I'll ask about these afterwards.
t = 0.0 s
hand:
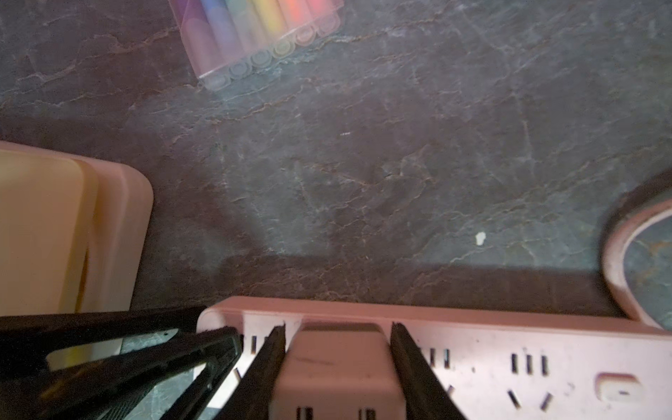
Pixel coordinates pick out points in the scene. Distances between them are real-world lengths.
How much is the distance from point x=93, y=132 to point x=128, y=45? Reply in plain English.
A straight line from point x=93, y=132 to point x=128, y=45 would be 6.0 centimeters long.
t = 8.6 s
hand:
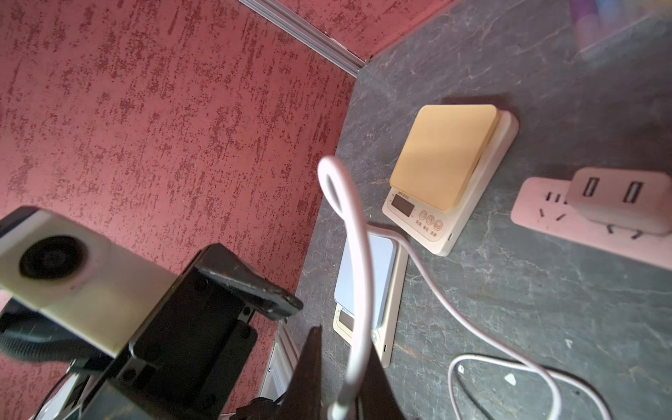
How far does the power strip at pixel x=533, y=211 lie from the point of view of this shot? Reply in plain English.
The scene depth at the power strip at pixel x=533, y=211 is 21.9 centimeters.
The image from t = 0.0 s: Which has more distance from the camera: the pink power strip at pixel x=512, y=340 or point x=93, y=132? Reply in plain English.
Between point x=93, y=132 and the pink power strip at pixel x=512, y=340, the more distant from the lens is point x=93, y=132.
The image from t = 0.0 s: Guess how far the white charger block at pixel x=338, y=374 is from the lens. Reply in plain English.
From where the picture was taken, the white charger block at pixel x=338, y=374 is about 7.2 centimeters away.
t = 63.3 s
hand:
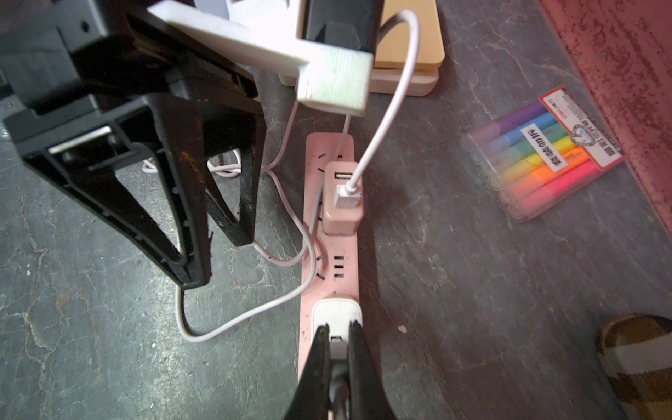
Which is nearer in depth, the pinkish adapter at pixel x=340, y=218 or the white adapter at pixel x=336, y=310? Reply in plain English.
Of the pinkish adapter at pixel x=340, y=218 and the white adapter at pixel x=336, y=310, nearest the camera position is the white adapter.
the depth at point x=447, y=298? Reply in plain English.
The distance between the camera and point x=447, y=298 comes out to 21.2 centimeters.
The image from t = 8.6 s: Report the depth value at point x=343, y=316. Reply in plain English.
Point x=343, y=316 is at a depth of 43.1 centimeters.
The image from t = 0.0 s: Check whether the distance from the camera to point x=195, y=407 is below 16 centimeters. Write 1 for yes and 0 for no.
1
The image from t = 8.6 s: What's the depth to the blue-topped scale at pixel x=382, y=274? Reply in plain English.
From where the picture was taken, the blue-topped scale at pixel x=382, y=274 is about 35.6 centimeters away.
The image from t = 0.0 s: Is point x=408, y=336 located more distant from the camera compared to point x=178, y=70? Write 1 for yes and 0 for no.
0
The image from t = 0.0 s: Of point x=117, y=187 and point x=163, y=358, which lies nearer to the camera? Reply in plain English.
Checking point x=117, y=187 against point x=163, y=358, the one with less depth is point x=163, y=358.
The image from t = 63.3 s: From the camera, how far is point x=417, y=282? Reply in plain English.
The scene depth at point x=417, y=282 is 21.5 centimeters.
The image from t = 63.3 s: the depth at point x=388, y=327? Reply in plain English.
The camera sees point x=388, y=327 at a depth of 20.3 centimeters.
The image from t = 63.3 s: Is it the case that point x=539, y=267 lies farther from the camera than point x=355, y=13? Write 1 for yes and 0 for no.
1
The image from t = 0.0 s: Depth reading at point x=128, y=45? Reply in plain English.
Seen from the camera, point x=128, y=45 lies at a depth of 15.9 centimeters.
